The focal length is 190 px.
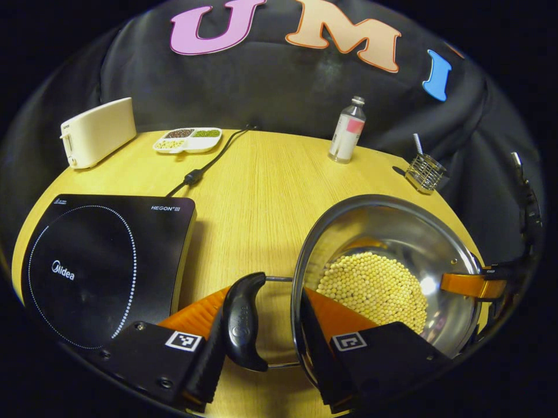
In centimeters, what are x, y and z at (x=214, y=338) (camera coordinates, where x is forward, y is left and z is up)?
(6.7, 3.1, -7.4)

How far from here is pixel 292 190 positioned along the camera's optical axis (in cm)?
30.5

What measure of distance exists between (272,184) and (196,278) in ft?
0.673

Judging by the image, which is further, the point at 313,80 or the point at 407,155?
the point at 407,155

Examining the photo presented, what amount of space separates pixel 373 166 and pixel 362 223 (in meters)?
0.337

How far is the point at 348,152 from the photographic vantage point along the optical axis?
401 mm

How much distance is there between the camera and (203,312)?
9.1 cm

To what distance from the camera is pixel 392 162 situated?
50.5 cm

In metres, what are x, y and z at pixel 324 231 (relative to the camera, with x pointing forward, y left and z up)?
(0.153, -0.038, -0.021)

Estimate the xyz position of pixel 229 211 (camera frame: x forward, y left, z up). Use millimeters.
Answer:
(247, 68, -4)

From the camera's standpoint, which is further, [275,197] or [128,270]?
[275,197]

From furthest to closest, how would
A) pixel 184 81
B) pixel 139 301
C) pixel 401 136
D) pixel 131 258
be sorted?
pixel 401 136 > pixel 184 81 > pixel 131 258 > pixel 139 301

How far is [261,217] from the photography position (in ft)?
0.815

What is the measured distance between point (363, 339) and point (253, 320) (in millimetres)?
63

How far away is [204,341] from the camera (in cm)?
6.1

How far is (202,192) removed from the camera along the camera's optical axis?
26.8 centimetres

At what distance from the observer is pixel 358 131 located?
0.357m

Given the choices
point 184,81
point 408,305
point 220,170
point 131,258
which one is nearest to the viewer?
point 131,258

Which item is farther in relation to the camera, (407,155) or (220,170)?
(407,155)

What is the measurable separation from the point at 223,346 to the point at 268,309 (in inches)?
3.70

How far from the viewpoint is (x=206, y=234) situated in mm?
211

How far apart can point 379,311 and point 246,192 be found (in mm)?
259

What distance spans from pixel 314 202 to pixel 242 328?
23.8cm
